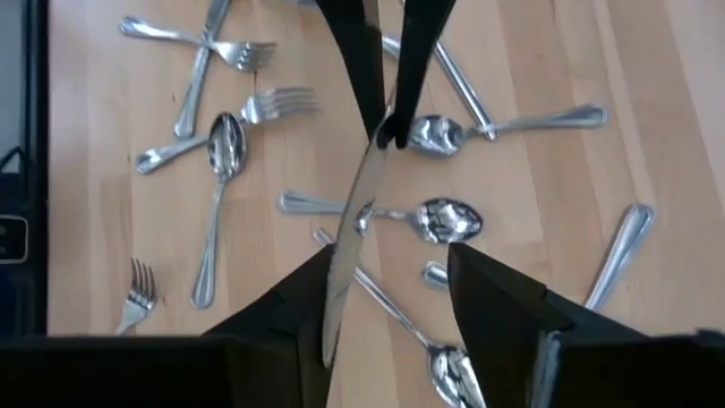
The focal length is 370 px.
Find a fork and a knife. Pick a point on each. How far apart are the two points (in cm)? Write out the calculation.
Fork: pixel (139, 304), depth ≈ 34.1 cm
Knife: pixel (193, 108), depth ≈ 36.4 cm
Difference in the image plane ≈ 19.2 cm
Depth difference = 36.4 - 34.1 = 2.3 cm
Straight-line distance = √(difference in the image plane² + depth difference²) = √(19.2² + 2.3²) = 19.3 cm
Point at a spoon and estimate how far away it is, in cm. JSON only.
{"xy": [444, 220], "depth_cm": 30.2}
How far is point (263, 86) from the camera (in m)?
0.36
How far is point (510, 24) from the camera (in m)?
0.34
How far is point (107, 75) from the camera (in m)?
0.39
